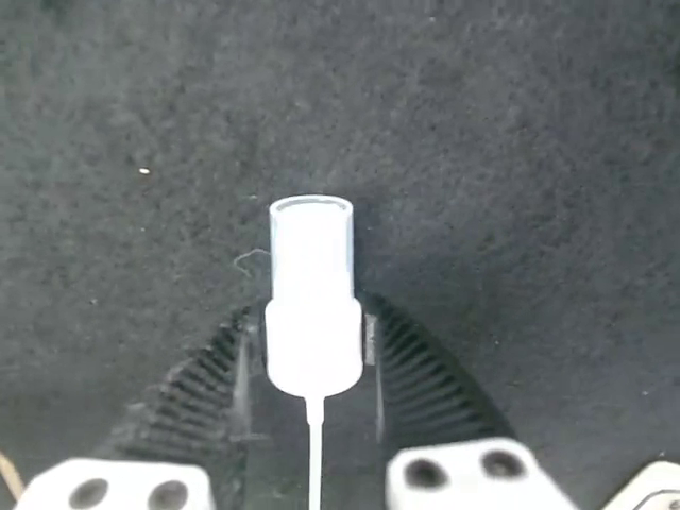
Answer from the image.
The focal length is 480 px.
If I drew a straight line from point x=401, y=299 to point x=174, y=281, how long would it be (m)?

roughly 0.058 m

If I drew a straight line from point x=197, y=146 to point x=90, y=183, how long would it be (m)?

roughly 0.027 m

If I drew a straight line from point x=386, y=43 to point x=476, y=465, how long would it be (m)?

roughly 0.083 m

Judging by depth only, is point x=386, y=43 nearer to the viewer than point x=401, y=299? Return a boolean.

True

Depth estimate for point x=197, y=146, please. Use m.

Depth: 0.108 m.

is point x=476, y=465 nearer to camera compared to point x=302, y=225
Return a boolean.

True

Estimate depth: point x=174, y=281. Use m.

Estimated at 0.121 m.

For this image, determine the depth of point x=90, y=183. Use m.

0.111 m from the camera.

